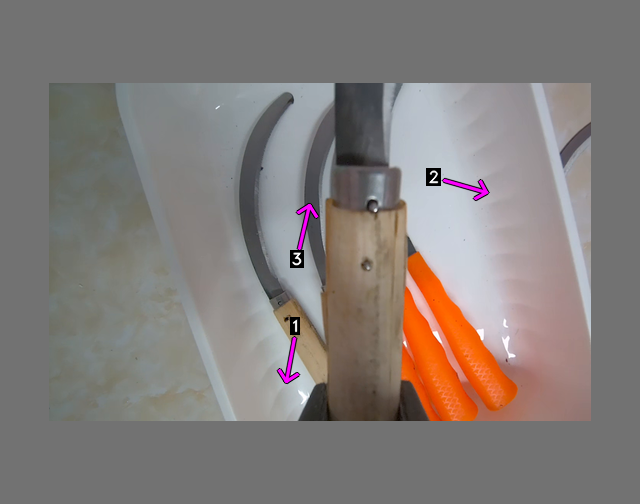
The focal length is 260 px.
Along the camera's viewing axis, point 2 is twenty centimetres out.
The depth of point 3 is twenty-two centimetres.
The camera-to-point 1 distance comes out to twenty-three centimetres.
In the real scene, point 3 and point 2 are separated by fifteen centimetres, point to point.
